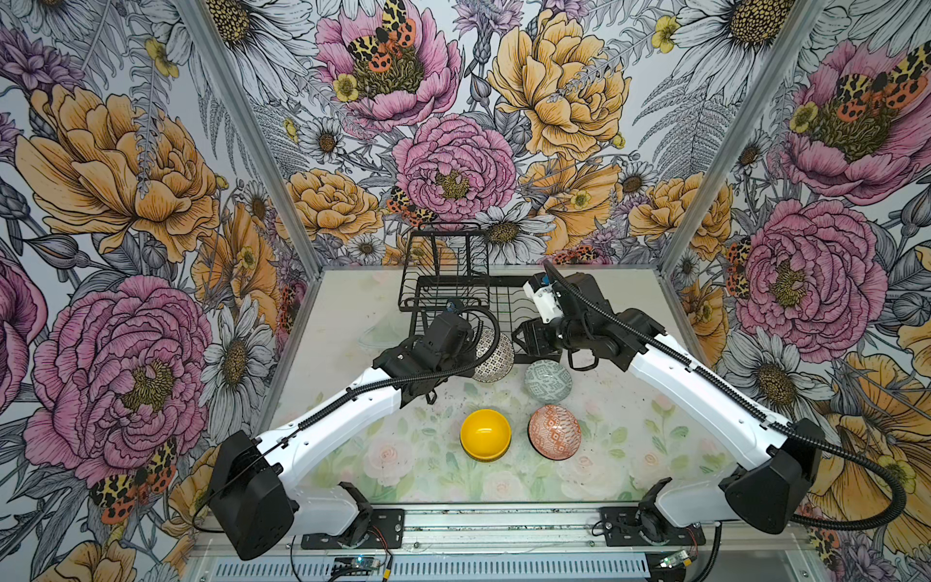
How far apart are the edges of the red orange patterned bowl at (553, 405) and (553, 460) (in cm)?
11.9
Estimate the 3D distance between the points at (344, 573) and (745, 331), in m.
1.060
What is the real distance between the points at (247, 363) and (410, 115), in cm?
73.0
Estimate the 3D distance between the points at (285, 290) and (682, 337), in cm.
117.7
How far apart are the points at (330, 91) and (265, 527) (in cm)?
86.6
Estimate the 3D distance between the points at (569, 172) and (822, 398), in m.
0.749
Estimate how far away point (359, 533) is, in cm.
66.9
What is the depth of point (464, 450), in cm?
79.4
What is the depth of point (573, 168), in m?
1.008
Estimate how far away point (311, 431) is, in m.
0.451
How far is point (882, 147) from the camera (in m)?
0.611
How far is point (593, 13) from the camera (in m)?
0.756
